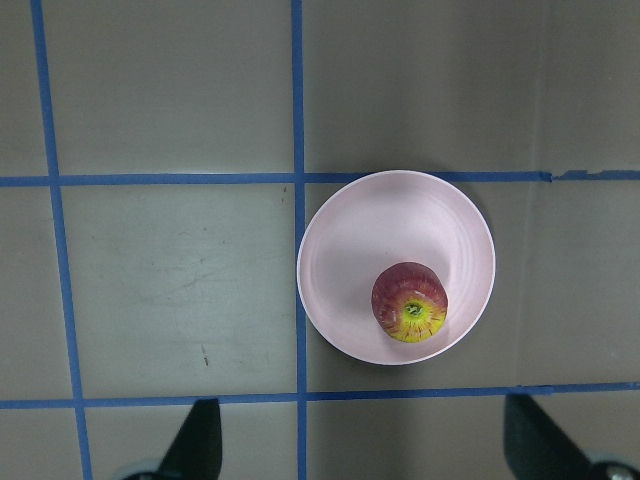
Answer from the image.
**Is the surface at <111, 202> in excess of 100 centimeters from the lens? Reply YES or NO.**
NO

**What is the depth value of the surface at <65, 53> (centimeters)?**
Roughly 43.4 centimeters from the viewpoint.

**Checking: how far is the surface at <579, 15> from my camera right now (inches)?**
It's 17.6 inches away.

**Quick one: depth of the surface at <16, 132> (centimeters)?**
About 44.6 centimeters from the camera.

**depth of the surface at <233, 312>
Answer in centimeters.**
Close to 49.2 centimeters.

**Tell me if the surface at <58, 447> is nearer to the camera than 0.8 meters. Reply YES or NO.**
YES

